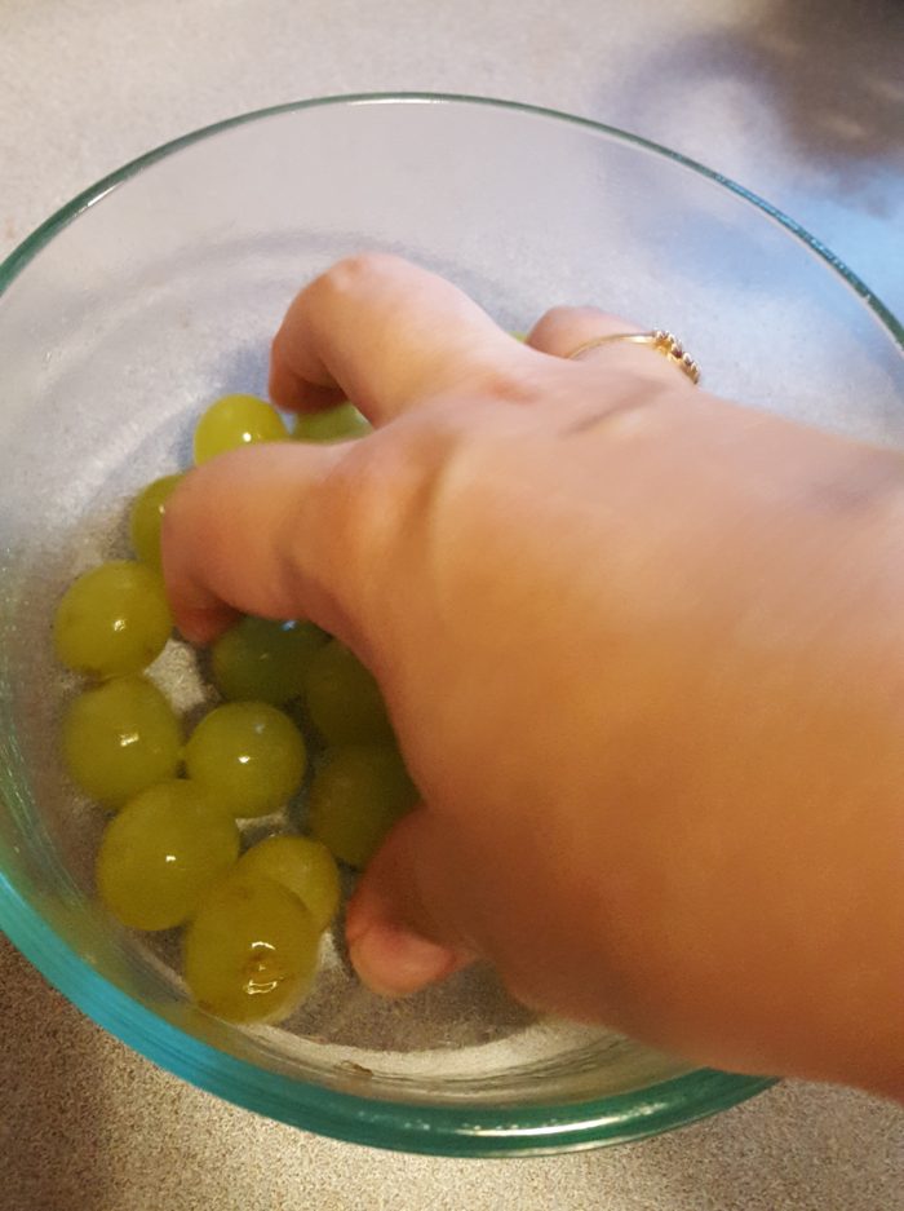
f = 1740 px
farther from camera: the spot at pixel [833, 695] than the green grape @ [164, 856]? no
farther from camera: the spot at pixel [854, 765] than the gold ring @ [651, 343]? no
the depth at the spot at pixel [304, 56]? 335 millimeters
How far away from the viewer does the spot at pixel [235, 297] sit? 303 millimeters
